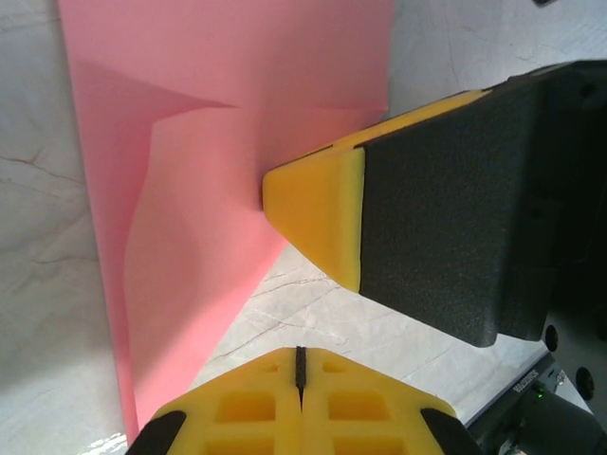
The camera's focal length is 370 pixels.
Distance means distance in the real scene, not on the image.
* **the spot at (362, 30) ↔ the spot at (277, 404) distance:** 0.113 meters
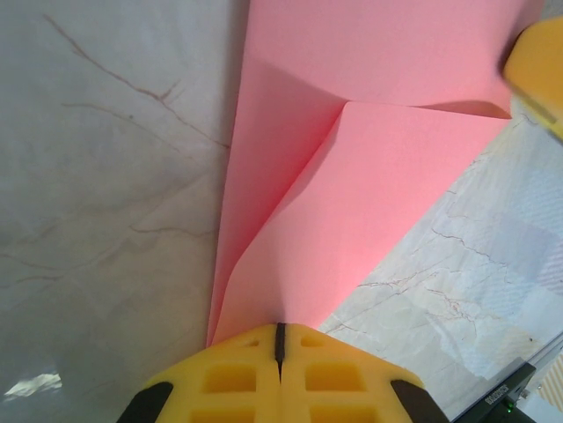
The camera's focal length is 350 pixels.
* **the spot at (387, 352) ↔ the spot at (130, 300) distance:** 0.118 meters
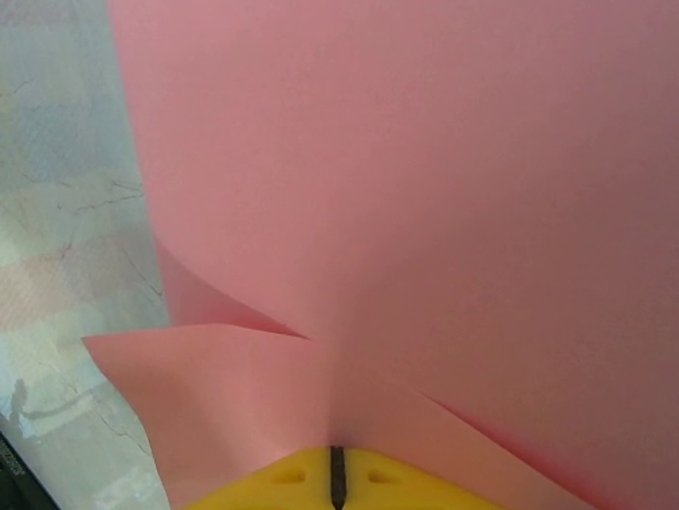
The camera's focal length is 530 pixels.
* **the spot at (404, 303) ↔ the spot at (120, 6) distance:** 0.073 meters
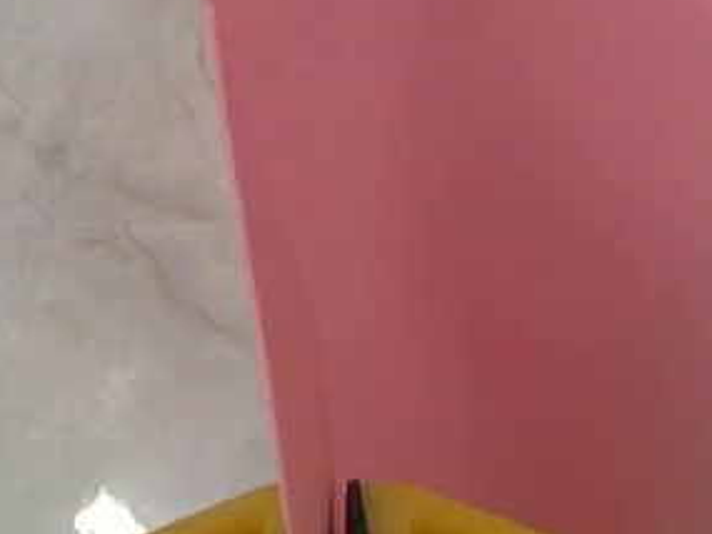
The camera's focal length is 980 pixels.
* **the spot at (246, 390) ↔ the spot at (508, 510) distance:** 0.038 meters
